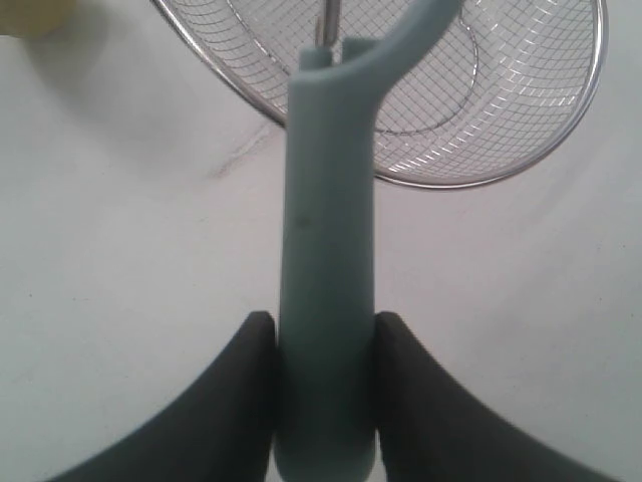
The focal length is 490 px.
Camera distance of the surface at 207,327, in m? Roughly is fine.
I'd estimate 0.29 m.
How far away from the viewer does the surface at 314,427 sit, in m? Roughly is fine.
About 0.10 m.
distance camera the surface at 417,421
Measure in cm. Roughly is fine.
7 cm or so.
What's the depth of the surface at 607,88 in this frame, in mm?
335 mm or so.
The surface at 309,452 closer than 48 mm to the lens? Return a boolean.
False
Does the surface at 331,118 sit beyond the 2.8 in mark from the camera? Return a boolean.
True
